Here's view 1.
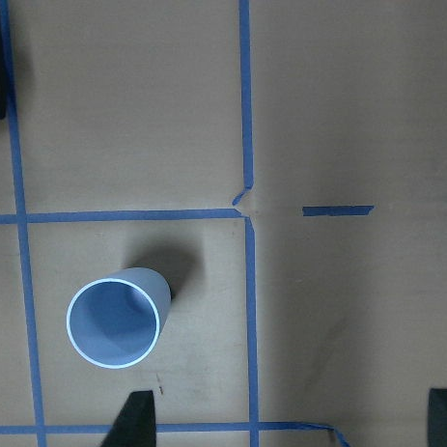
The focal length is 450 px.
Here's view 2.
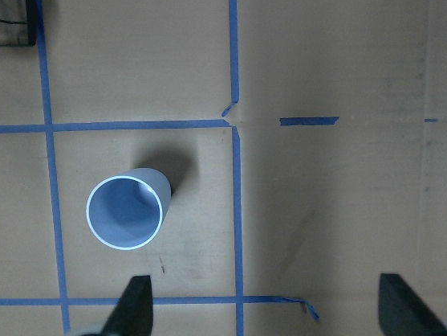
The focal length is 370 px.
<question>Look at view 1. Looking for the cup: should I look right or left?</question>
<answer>left</answer>
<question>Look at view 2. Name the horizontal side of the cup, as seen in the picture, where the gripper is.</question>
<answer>right</answer>
